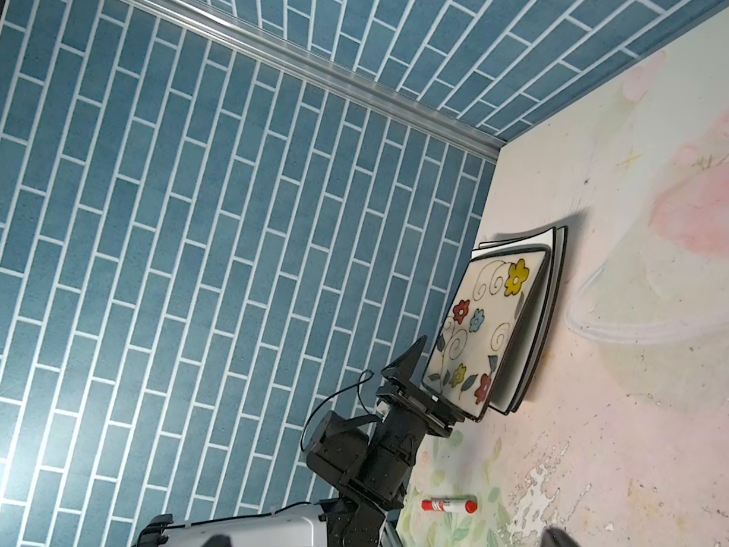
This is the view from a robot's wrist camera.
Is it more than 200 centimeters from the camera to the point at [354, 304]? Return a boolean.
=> False
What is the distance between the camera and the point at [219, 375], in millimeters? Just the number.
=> 719
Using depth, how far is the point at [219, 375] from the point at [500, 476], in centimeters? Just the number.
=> 49.9
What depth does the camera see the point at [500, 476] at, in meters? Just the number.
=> 0.478
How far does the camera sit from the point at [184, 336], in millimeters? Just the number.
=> 709
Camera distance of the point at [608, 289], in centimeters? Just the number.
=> 41.0
